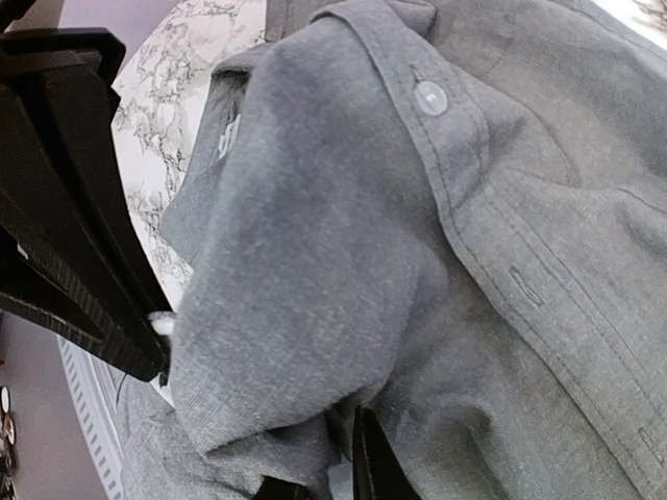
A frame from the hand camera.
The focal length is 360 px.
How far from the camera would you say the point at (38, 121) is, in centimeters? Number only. 6.5
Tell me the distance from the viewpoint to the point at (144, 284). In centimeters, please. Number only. 7.6
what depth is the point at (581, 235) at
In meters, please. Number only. 0.101
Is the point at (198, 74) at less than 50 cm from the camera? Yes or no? Yes
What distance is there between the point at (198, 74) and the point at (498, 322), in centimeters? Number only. 30.3
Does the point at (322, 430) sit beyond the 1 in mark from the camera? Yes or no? Yes
